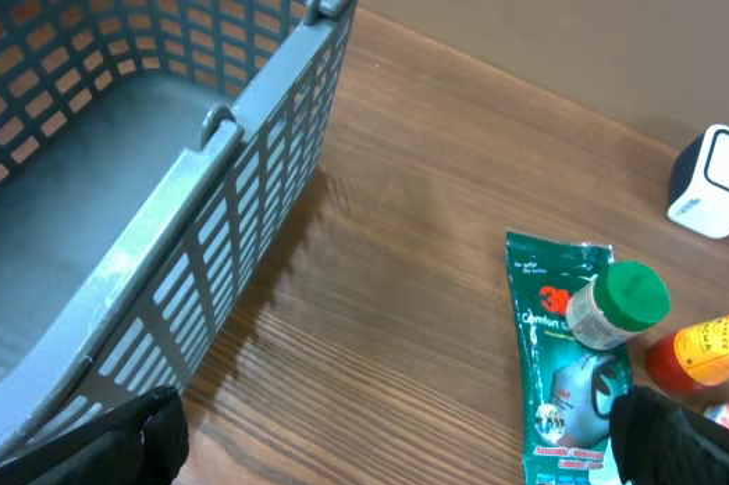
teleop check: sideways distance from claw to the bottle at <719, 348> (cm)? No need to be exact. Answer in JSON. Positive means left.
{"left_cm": -29}
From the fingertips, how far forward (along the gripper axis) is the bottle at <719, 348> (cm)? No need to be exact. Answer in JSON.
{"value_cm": 26}
